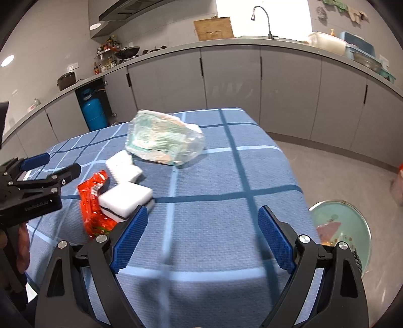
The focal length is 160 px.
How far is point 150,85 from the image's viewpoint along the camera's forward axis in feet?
4.059

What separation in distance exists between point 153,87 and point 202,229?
4.609 feet

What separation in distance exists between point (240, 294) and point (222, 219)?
91 millimetres

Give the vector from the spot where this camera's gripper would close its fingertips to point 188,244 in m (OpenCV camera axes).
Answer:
(-0.015, 0.049, 0.026)

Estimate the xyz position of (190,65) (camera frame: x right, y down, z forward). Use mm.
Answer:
(-86, -756, 998)

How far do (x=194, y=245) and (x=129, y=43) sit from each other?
2.459 metres

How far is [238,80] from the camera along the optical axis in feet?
3.102

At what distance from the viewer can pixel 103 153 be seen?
32.6 centimetres

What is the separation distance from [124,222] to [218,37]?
1583 millimetres

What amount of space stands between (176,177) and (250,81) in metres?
0.973

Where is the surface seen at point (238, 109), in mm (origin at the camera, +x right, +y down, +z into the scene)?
(112, -172, 442)

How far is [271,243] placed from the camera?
85 millimetres

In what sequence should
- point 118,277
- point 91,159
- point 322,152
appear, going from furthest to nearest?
point 322,152 → point 91,159 → point 118,277

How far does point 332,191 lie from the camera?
69.8 cm

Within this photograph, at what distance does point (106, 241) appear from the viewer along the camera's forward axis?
2.54 inches

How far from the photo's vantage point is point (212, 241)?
6.11 inches

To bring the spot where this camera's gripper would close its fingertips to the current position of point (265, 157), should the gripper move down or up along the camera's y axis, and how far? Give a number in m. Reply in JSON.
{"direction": "up", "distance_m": 0.051}

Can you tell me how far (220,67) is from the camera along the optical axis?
93.1 cm

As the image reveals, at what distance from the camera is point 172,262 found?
5.43 inches

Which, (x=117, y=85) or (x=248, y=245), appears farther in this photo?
(x=117, y=85)

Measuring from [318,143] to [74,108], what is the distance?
90.16 inches

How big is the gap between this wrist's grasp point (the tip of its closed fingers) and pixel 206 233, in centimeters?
5.3

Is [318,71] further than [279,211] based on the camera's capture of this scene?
Yes

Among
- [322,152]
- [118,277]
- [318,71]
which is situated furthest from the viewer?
[322,152]

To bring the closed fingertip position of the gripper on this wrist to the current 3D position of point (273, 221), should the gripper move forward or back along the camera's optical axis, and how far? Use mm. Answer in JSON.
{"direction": "back", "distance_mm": 42}

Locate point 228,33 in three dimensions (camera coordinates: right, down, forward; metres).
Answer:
(0.243, -1.193, 1.010)

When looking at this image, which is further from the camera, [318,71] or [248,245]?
[318,71]
